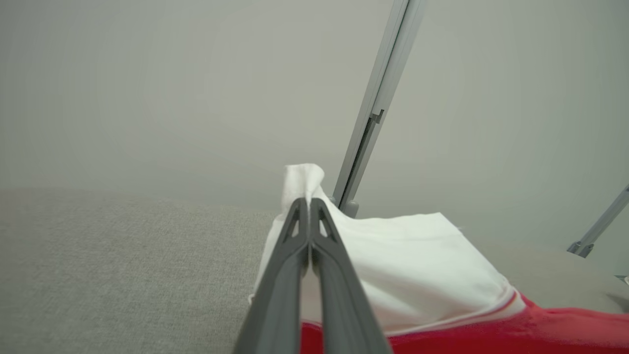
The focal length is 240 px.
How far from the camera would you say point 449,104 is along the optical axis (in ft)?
2.010

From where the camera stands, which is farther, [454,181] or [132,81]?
[454,181]

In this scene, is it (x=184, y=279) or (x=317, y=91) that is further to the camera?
(x=317, y=91)

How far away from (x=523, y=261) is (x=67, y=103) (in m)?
0.985

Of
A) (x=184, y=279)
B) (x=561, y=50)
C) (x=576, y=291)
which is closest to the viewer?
(x=184, y=279)

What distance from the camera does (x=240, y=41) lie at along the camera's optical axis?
50.2 cm

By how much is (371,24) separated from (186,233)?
1.803ft

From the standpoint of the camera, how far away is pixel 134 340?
0.159 m

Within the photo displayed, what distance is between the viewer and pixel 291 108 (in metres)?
0.581

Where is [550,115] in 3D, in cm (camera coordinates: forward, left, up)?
(64.9, -66.2, 20.4)

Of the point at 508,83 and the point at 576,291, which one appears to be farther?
the point at 508,83

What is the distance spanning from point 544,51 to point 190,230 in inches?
34.00

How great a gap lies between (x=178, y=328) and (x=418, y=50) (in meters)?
0.660

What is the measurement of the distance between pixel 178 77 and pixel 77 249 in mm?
436

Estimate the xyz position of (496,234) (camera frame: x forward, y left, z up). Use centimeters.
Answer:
(84.0, -64.4, -16.8)

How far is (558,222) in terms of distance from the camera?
84.9 centimetres

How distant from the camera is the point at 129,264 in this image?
214 millimetres

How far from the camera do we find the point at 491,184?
74.0 centimetres

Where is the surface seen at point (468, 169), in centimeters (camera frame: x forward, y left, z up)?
(70.8, -45.4, 5.3)

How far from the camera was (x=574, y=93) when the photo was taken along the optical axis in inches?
24.55

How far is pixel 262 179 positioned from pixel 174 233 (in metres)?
0.401

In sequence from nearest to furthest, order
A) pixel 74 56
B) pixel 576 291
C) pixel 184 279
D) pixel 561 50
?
pixel 184 279
pixel 576 291
pixel 74 56
pixel 561 50

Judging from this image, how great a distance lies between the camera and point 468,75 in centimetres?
58.2
